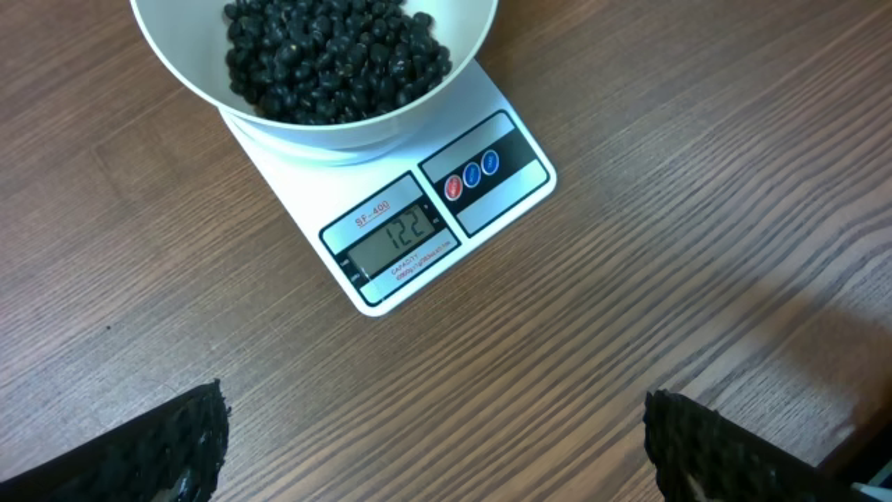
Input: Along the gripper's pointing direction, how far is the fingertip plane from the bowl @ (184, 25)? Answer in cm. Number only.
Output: 17.6
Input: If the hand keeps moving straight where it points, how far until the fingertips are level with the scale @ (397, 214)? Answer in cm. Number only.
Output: 18.4
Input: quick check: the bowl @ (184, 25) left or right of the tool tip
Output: left
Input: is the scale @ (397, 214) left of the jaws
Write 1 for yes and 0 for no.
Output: 1
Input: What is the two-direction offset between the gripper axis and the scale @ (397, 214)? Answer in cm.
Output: 2.9 to the left and 2.7 down
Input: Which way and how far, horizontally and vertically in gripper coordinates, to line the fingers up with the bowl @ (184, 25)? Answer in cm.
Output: 12.9 to the left and 7.5 up
